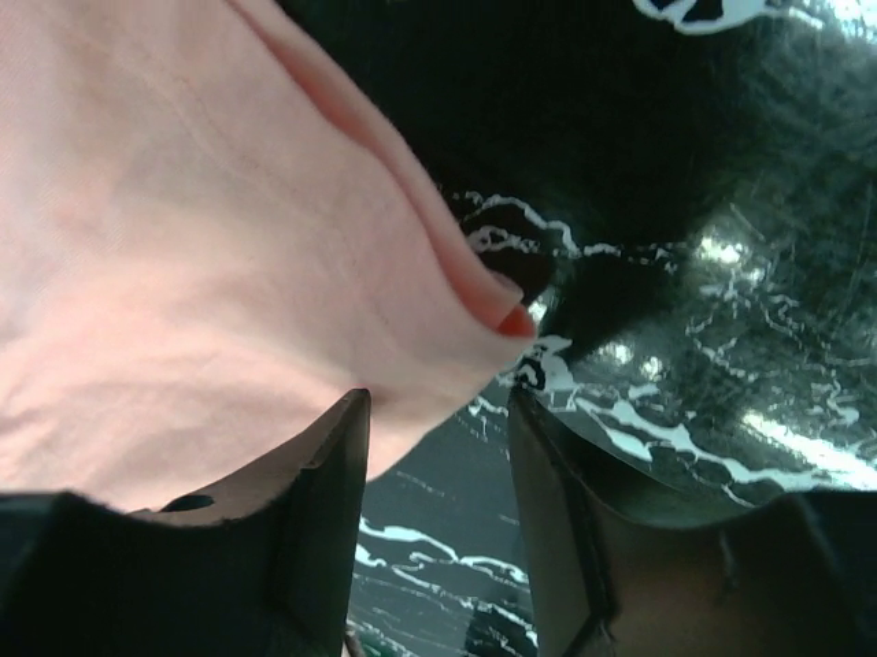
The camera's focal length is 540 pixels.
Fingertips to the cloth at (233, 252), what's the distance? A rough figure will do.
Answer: 7 cm.
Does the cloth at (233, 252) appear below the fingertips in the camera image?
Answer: No.
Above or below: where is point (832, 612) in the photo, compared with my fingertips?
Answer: Below.
